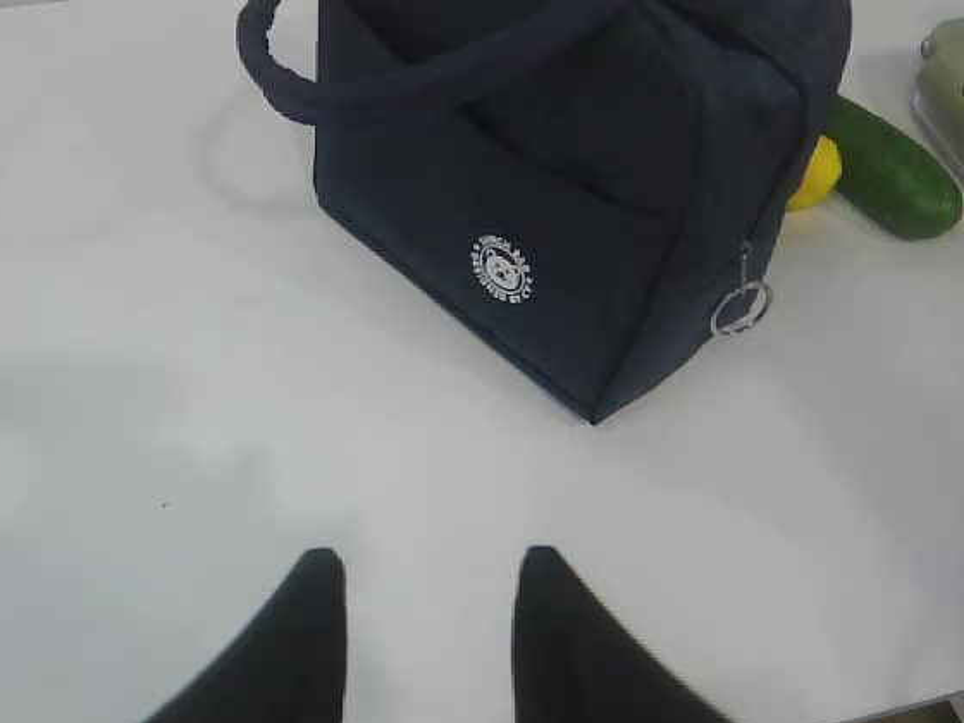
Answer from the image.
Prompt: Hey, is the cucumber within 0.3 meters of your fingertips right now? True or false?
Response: False.

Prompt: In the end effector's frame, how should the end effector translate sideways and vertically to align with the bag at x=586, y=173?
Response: Right by 0.059 meters, up by 0.037 meters.

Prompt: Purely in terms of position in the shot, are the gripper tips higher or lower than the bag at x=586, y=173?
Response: Lower.

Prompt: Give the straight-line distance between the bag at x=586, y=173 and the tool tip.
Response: 0.228 meters.

